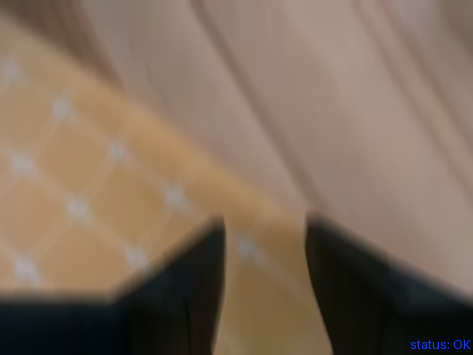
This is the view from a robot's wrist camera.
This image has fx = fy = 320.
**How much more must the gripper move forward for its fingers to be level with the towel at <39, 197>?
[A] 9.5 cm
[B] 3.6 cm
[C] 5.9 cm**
[B]

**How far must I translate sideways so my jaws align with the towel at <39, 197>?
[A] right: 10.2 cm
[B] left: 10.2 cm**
[B]

